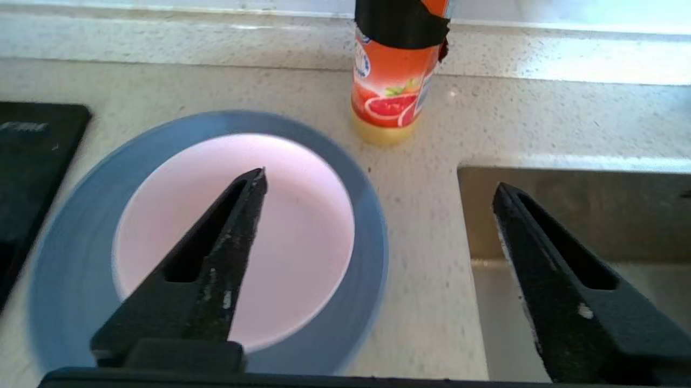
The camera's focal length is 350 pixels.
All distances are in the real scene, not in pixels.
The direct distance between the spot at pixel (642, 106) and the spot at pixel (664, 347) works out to 32.1 cm.
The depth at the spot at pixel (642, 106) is 29.8 cm.
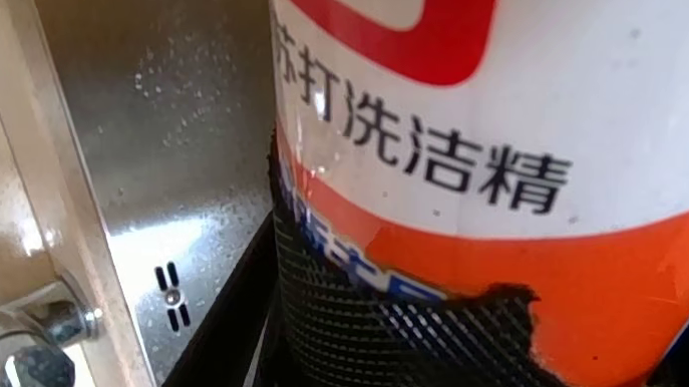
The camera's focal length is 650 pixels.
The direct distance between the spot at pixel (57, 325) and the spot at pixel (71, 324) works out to 0.9 cm.
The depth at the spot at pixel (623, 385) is 7.8 cm.
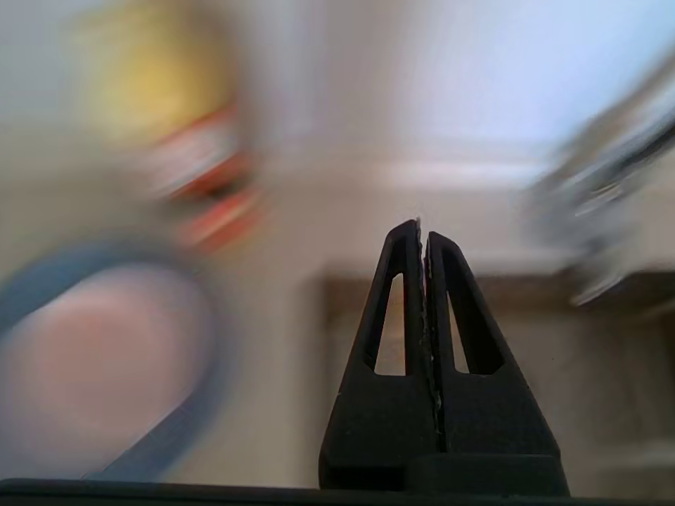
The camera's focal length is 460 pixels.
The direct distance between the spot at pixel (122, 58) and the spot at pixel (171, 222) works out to 15.0 cm.
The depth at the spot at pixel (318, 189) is 45.2 cm.
